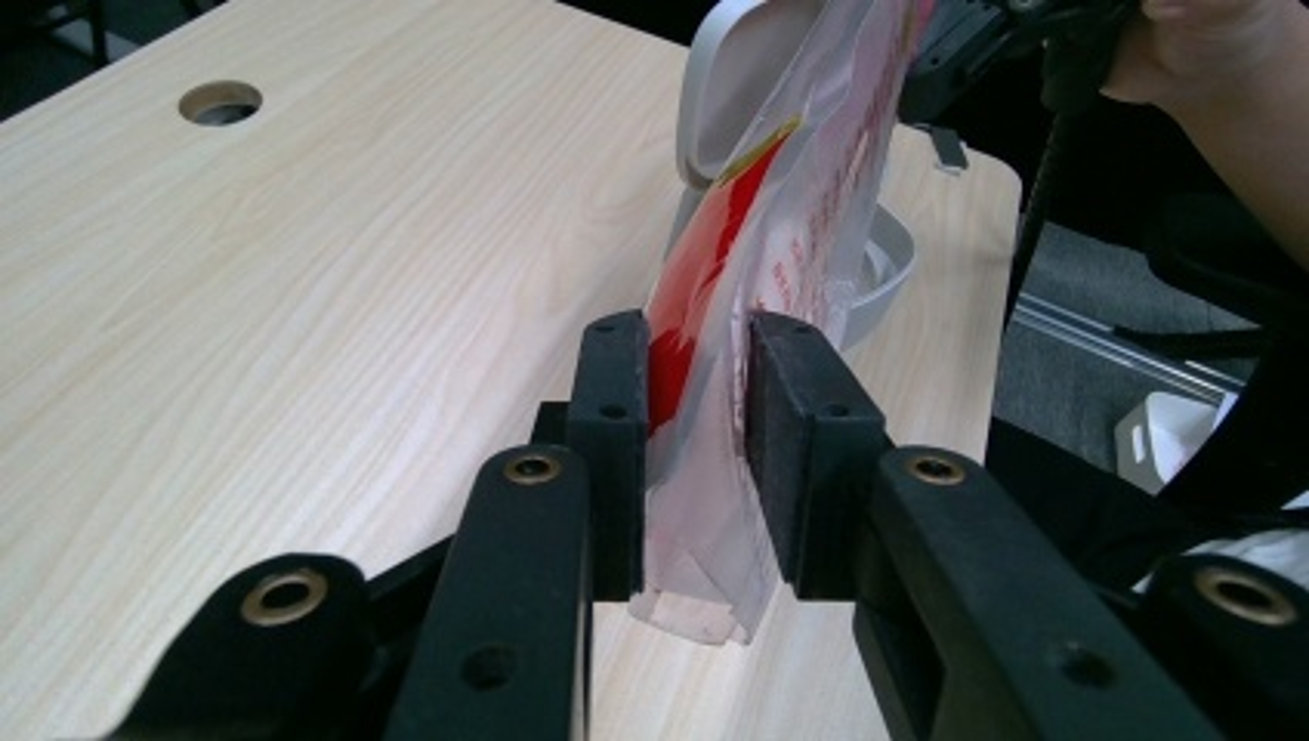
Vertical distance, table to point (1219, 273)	2 in
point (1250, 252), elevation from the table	2 in
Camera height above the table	11 in
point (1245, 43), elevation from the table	7 in
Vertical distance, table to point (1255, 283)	2 in
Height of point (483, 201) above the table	0 in
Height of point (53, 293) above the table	0 in
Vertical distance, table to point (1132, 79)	6 in
